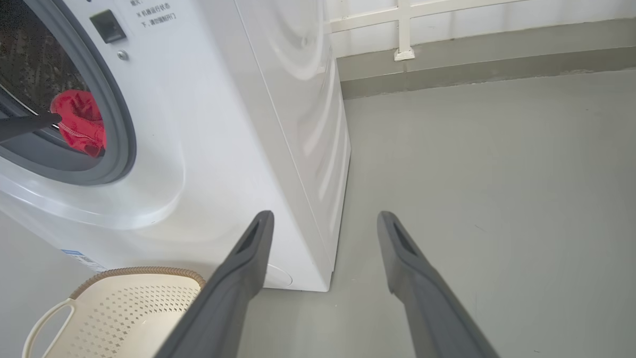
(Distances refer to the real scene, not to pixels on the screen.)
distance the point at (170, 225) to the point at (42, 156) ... 22.0 cm
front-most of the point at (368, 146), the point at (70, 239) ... The point at (70, 239)
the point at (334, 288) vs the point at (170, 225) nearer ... The point at (170, 225)
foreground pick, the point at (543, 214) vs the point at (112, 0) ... The point at (112, 0)
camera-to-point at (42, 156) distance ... 36.4 cm
